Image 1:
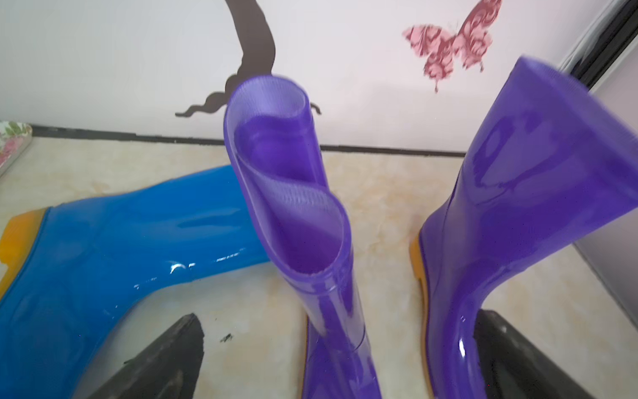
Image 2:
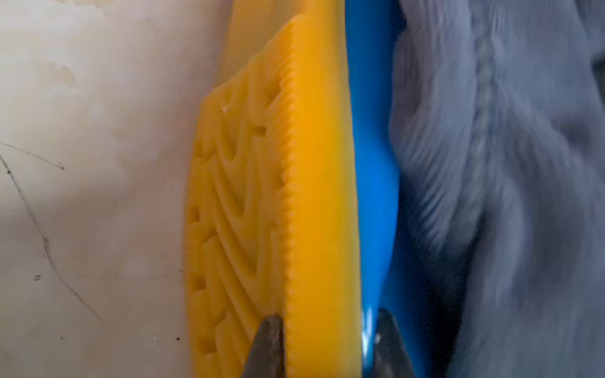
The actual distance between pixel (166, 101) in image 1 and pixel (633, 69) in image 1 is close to 82.2 cm.
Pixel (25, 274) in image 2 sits 13.5 cm from the camera.
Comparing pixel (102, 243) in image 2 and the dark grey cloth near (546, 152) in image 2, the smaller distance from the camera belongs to the dark grey cloth near (546, 152) in image 2.
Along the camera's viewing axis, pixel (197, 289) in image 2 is 13.5 cm out.
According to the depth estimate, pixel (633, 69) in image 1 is 45.1 cm from the camera.
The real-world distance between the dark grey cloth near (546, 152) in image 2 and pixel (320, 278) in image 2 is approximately 5.6 cm.
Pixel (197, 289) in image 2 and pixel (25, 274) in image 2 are 4.6 cm apart.
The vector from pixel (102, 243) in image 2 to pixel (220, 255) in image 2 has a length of 4.7 cm.
